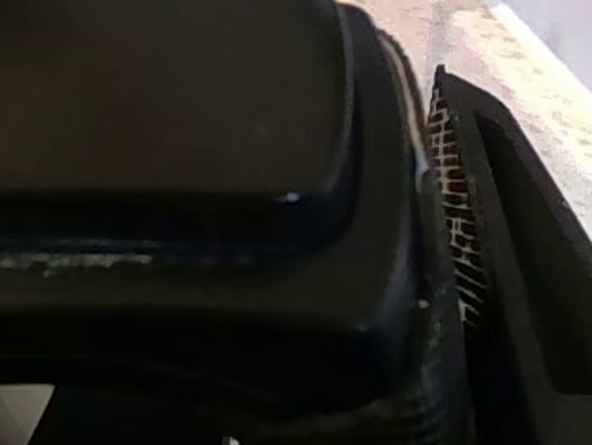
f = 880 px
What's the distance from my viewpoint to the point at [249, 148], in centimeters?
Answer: 6.2
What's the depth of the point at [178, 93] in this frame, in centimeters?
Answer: 6.4
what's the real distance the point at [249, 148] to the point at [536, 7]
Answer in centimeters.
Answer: 22.5
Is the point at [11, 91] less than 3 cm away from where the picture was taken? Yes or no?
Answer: no
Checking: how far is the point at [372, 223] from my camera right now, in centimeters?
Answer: 6.6
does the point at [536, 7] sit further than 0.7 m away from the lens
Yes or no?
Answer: no
